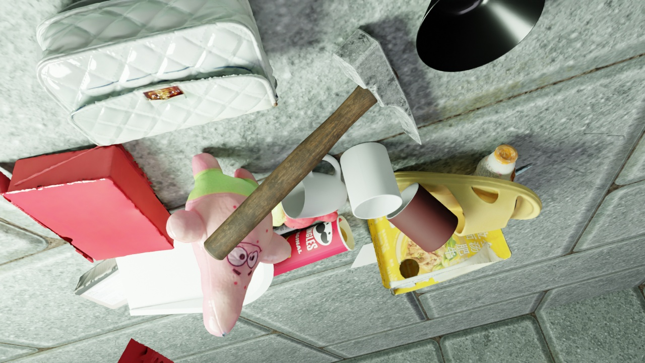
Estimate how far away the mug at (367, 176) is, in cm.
70.6
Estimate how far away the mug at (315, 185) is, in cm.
71.1
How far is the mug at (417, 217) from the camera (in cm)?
72.5
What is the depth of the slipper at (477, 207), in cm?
76.1
